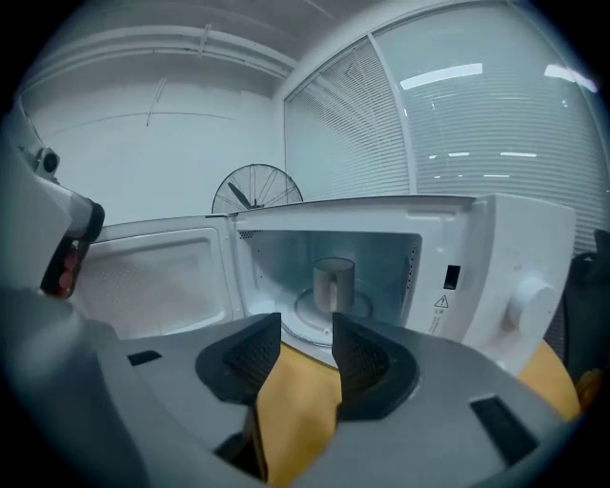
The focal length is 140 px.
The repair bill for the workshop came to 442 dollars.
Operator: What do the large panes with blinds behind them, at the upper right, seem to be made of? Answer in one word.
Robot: Glass
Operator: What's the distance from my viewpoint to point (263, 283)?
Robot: about 33.3 centimetres
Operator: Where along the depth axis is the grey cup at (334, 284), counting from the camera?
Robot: about 24.1 centimetres
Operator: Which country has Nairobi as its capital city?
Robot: Kenya
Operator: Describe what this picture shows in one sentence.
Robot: A robot gripper faces an open white microwave with a cup inside, on a yellow surface, with a fan and glass panels in the background.
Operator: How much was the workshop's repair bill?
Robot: 442 dollars
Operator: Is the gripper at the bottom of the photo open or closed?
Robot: Open
